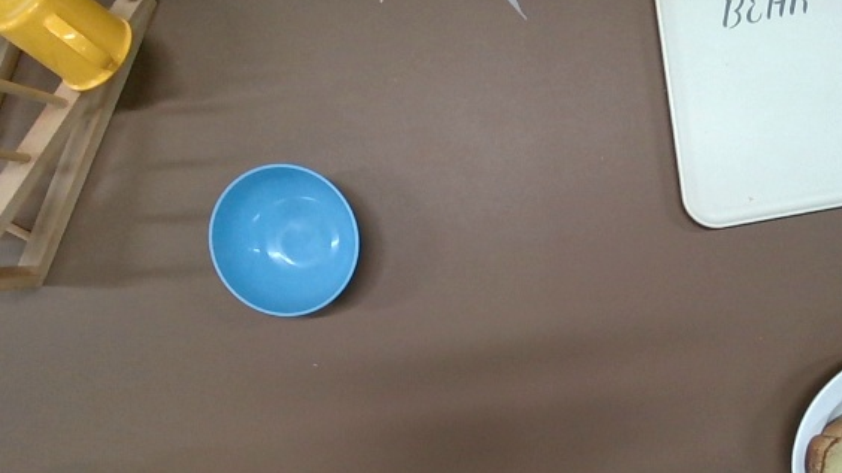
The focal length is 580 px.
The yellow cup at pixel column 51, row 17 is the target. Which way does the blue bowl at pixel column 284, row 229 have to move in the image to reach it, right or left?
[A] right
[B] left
B
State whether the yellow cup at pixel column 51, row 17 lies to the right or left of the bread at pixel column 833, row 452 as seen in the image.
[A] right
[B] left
B
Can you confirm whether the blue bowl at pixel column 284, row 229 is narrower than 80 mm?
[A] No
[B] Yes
A
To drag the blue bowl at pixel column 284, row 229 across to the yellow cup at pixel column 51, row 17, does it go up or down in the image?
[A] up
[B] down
A
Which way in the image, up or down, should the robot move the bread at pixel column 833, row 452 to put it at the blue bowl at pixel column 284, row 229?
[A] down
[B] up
B
